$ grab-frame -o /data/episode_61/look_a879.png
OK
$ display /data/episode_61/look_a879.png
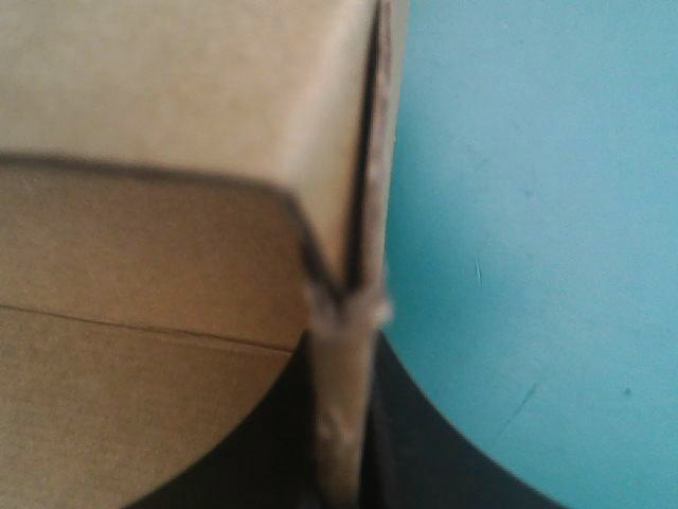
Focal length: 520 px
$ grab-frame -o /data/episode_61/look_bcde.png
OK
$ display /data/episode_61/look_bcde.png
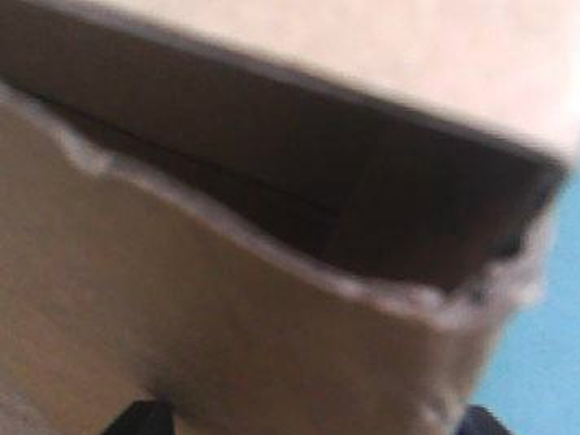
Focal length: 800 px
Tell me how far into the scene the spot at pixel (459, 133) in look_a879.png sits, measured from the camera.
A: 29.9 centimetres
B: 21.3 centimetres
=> B
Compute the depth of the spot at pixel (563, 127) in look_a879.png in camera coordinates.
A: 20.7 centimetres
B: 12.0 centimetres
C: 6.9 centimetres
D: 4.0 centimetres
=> A
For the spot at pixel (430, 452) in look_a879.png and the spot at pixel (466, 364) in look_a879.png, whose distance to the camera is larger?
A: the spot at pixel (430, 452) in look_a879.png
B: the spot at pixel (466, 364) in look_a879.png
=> B
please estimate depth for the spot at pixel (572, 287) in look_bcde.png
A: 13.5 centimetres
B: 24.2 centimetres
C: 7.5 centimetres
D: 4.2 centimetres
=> B
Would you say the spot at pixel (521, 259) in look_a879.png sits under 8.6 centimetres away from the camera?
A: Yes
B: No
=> B
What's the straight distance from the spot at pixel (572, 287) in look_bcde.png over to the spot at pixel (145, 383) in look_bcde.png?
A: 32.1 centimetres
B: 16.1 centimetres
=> B
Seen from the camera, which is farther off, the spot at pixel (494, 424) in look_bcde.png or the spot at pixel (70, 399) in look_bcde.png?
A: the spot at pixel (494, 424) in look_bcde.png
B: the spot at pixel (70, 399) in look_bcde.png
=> B
